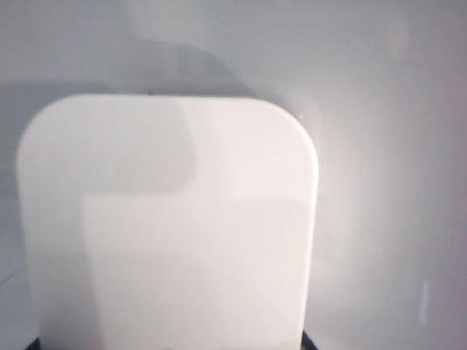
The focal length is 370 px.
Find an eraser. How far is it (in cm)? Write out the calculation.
Position in the image: (167, 236)
Edges: (26, 242), (312, 242)
Size in pixels = 312 - 26 = 286 px
Real size ≈ 6.2 cm
Distance from the camera = focal length × real size / size in pixels = 370 × 6.2 / 286 = 8.0 cm
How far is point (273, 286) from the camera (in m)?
0.084
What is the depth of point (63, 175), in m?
0.076
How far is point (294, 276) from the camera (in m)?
0.083
